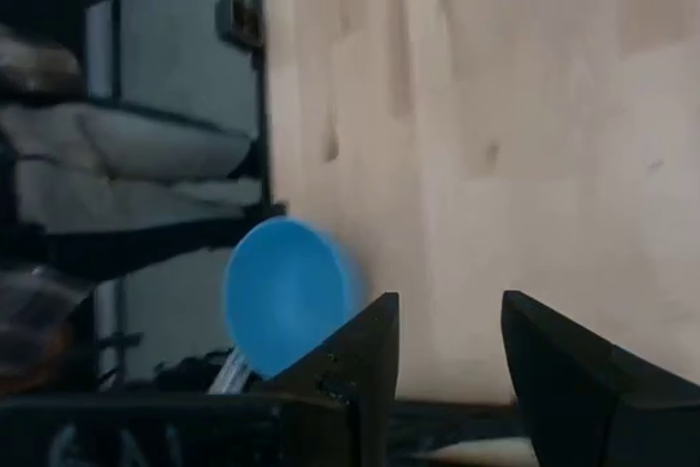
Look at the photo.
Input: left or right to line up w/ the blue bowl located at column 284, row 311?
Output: Left, no doubt.
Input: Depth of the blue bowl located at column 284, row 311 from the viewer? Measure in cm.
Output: Approximately 44.6 centimeters.
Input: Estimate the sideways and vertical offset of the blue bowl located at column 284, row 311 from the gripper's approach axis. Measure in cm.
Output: It's 14.4 centimeters to the left and 17.6 centimeters down in the gripper's frame.
